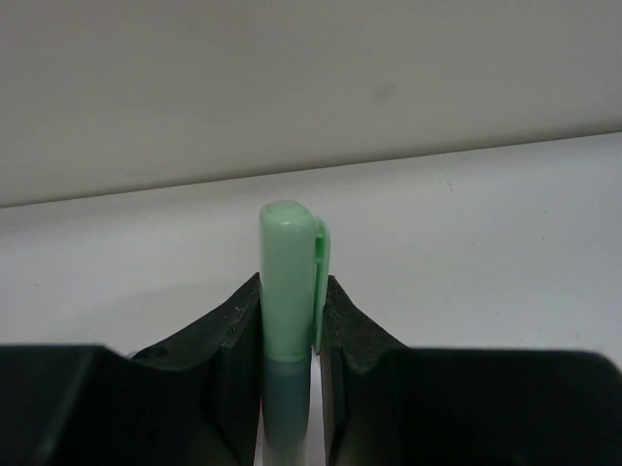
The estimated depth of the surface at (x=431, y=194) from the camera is 38.5 centimeters.
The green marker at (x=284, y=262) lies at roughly 10.1 centimeters from the camera.
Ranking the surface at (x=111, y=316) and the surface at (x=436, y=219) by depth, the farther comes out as the surface at (x=436, y=219).
